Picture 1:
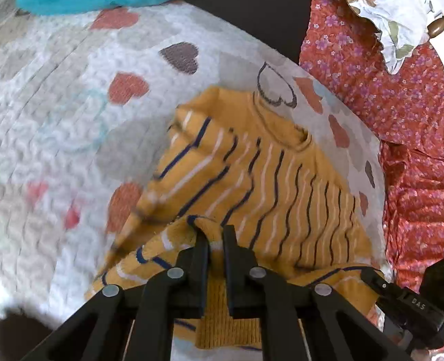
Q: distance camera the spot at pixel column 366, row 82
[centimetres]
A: 44
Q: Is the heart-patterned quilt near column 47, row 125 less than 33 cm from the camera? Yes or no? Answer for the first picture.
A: Yes
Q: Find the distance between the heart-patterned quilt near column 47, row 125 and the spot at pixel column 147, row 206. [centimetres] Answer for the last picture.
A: 17
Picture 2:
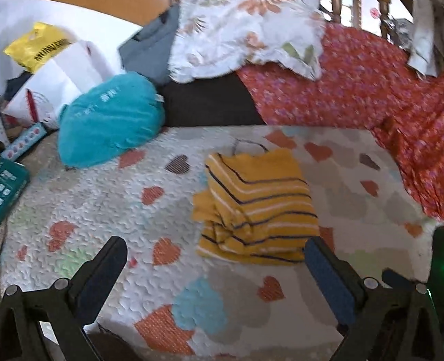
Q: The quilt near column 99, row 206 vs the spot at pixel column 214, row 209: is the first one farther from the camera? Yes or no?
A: Yes
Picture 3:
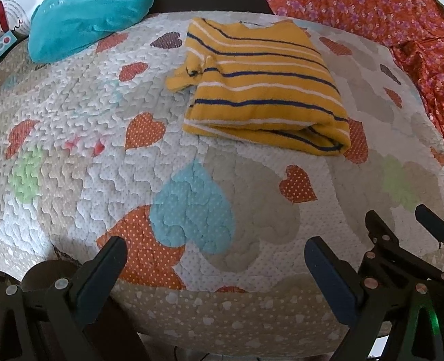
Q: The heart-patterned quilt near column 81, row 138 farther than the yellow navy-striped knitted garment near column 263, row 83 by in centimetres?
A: 4
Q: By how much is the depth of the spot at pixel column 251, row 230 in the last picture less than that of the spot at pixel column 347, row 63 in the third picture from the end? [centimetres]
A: 22
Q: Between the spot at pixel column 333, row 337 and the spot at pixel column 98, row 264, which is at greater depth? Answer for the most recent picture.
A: spot at pixel column 333, row 337
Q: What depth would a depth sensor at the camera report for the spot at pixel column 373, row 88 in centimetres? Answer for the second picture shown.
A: 53
